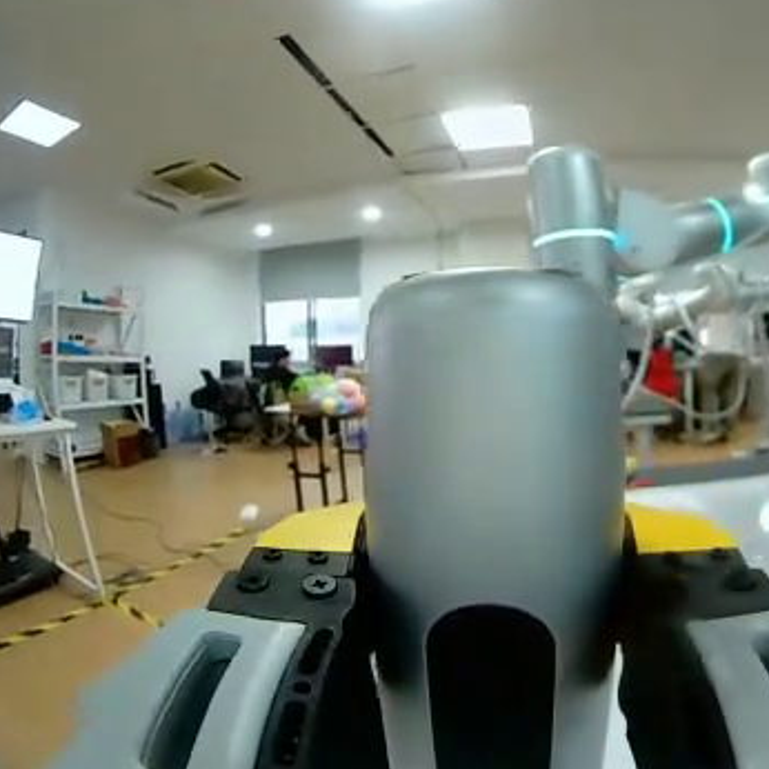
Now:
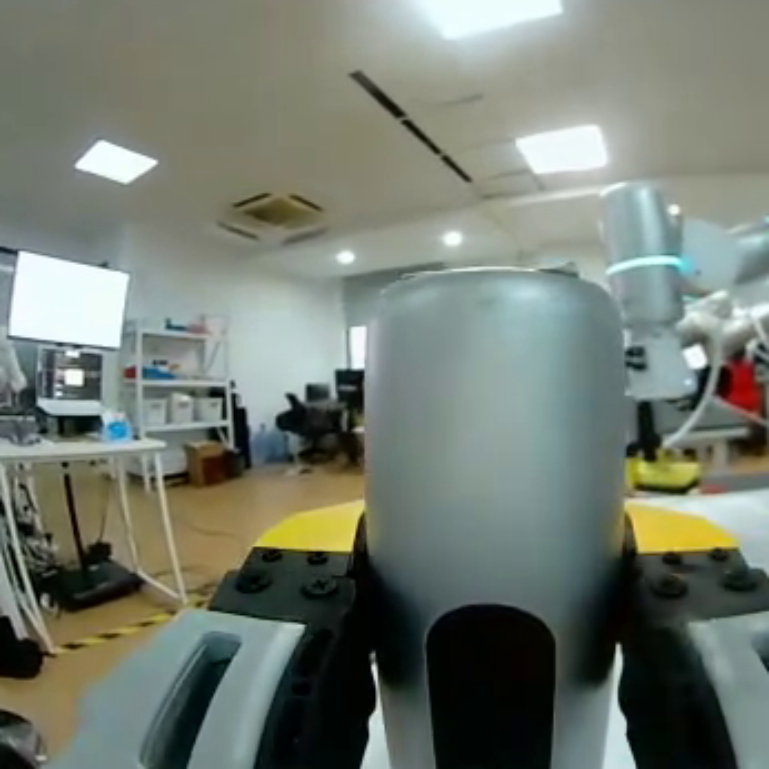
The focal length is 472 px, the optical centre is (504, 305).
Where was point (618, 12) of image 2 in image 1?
out of view
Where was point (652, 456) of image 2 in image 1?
hidden
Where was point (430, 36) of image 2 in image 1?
[365, 3]
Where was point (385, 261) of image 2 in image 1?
[304, 235]
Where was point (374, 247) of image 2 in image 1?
[292, 220]
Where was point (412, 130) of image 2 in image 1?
[336, 99]
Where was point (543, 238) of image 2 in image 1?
[464, 217]
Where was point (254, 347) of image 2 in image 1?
[168, 321]
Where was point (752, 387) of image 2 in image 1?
[671, 374]
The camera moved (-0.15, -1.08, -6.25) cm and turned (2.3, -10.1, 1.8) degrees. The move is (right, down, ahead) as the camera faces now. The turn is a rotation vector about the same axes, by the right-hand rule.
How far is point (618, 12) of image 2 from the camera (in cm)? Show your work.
In image 1: out of view, so can't triangulate
Depth by eye: about 196.8 cm
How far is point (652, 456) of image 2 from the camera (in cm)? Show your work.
In image 1: hidden, so can't triangulate
Depth by eye: about 61.7 cm
